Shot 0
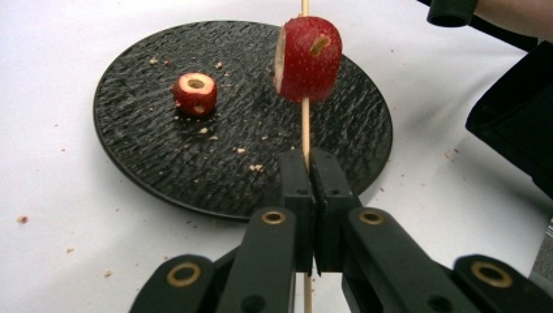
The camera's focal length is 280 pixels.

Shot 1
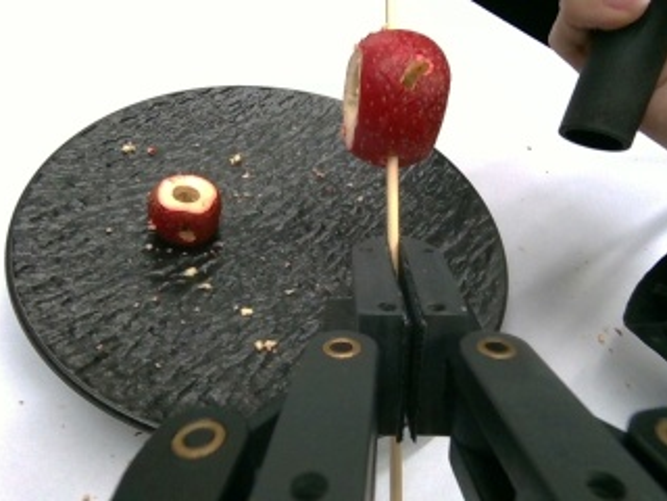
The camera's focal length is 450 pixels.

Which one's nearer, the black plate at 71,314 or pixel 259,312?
the black plate at 71,314
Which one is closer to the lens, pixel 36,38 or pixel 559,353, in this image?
pixel 559,353
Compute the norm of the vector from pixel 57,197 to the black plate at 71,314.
roughly 6.0 cm
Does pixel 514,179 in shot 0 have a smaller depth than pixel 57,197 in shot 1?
no
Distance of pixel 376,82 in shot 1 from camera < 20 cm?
yes
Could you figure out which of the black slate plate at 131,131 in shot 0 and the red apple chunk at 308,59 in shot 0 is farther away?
the black slate plate
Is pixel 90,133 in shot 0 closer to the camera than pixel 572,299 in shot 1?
yes
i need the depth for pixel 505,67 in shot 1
roughly 40.6 cm
